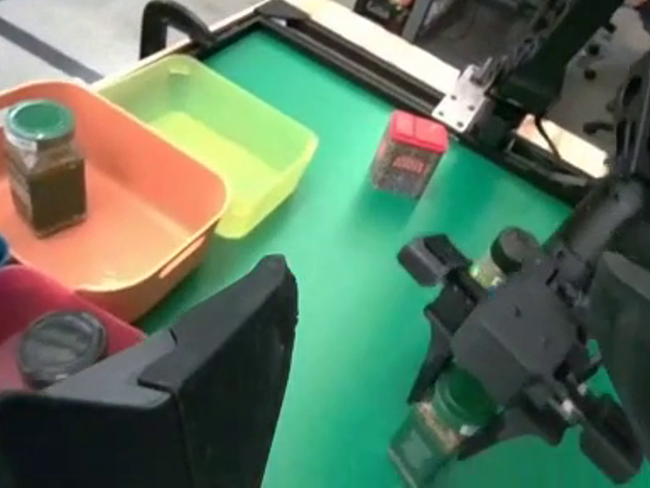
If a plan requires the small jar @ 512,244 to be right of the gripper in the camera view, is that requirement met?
yes
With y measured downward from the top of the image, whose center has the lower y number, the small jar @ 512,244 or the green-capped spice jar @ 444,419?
the small jar
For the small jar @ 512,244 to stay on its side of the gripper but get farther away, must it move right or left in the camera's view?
right
